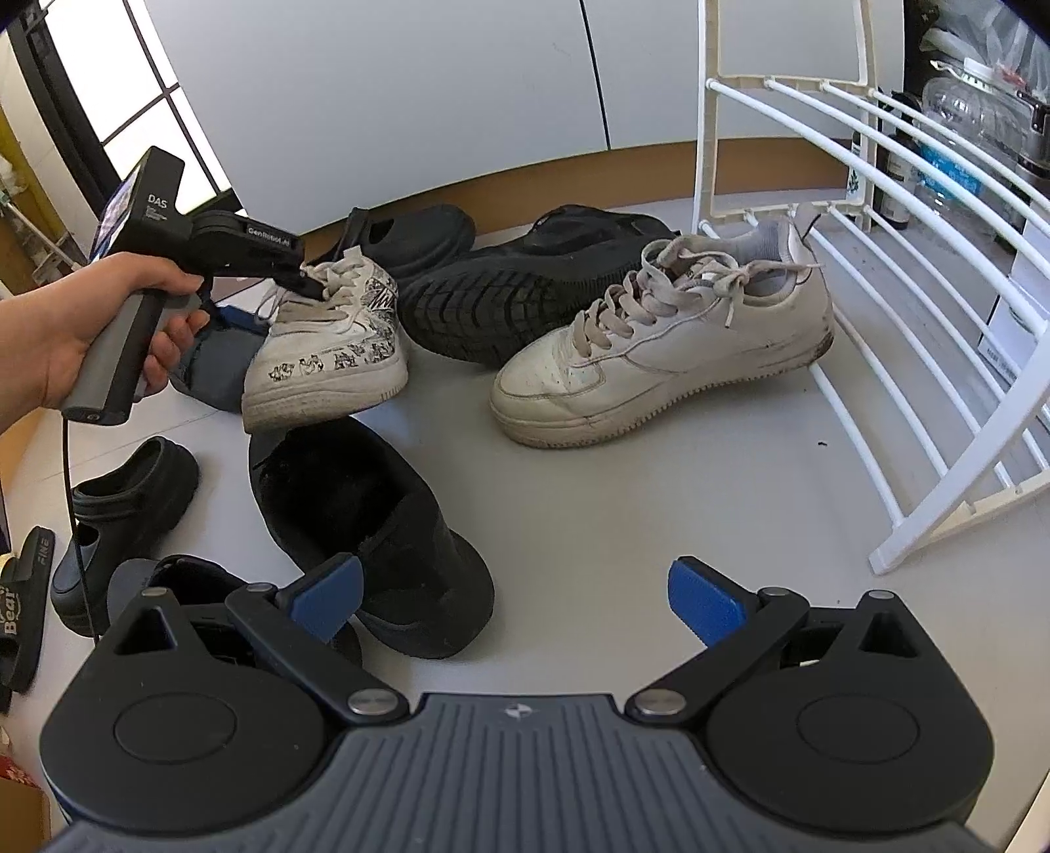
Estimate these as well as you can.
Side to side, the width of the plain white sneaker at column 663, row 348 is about 11 centimeters.
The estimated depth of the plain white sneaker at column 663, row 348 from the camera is 32 centimeters.
